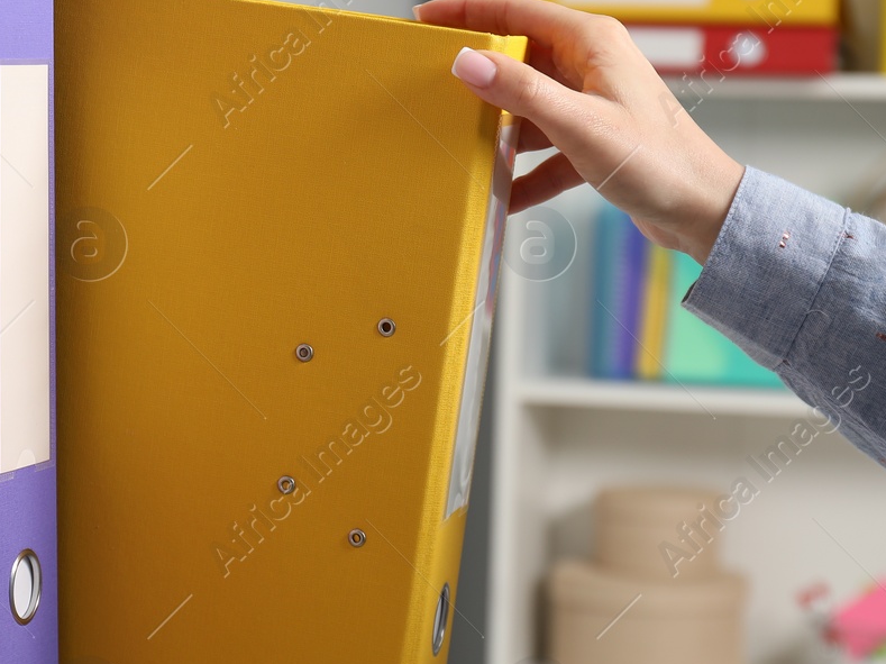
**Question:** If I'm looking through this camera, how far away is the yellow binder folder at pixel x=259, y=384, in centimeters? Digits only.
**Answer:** 81.8

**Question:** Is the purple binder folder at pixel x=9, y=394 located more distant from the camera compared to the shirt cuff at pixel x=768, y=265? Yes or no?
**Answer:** no

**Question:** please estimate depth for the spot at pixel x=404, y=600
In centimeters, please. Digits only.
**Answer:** 81.4

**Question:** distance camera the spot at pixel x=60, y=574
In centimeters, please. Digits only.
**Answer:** 84.9

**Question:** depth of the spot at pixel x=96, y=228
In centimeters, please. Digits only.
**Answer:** 82.9

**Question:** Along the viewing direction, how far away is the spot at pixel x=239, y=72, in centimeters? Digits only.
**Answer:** 79.7

